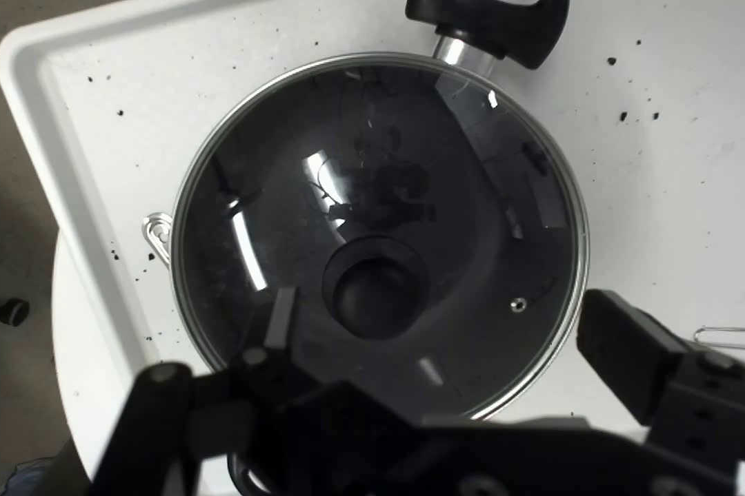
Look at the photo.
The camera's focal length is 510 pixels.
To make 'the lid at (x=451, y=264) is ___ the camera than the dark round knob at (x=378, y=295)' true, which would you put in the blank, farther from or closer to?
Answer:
farther from
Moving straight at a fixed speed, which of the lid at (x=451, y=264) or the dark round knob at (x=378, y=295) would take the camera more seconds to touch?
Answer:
the lid
